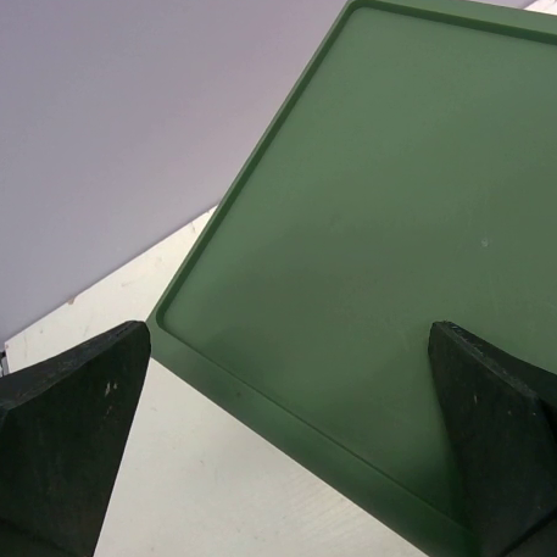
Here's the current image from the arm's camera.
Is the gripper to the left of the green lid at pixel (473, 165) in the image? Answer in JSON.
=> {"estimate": true}
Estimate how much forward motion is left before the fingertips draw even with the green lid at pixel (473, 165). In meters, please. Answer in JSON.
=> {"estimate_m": 0.059}
